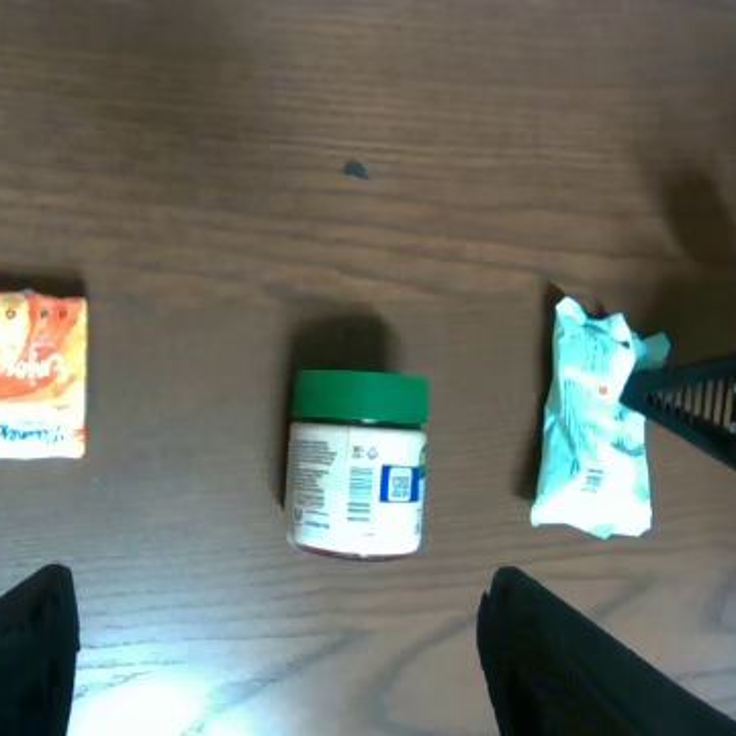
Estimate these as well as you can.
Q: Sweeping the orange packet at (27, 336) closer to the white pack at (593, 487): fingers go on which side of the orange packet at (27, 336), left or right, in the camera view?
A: left
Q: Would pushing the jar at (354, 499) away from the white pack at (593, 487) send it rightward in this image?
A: no
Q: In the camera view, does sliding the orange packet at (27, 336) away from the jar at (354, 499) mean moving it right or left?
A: left
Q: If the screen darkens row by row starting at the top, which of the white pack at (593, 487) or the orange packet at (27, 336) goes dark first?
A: the orange packet
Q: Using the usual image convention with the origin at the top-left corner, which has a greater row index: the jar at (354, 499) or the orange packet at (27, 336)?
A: the jar
